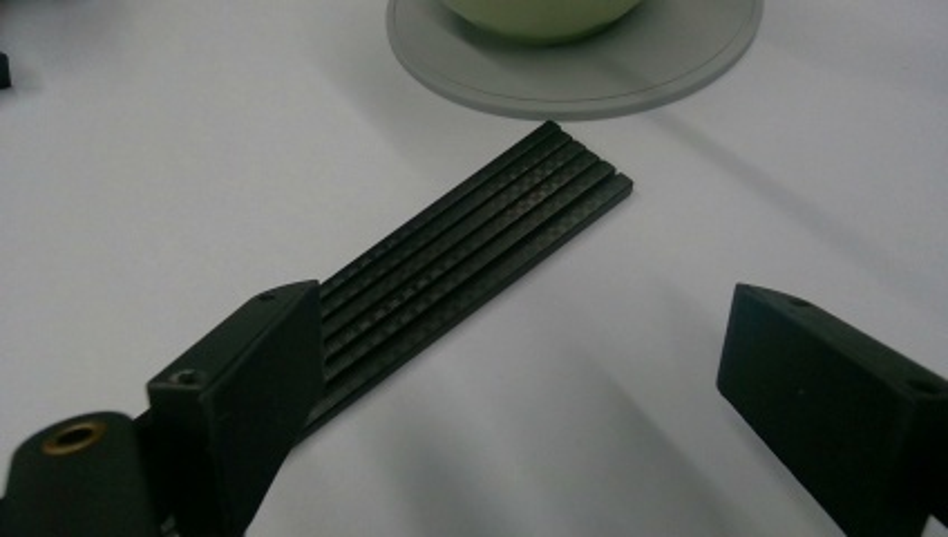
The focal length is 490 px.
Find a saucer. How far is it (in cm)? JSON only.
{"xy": [582, 77], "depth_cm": 18.2}
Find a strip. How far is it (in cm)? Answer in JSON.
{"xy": [481, 240], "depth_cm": 14.7}
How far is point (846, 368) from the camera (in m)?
0.065
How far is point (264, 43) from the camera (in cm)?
22.4
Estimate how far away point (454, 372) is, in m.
0.131
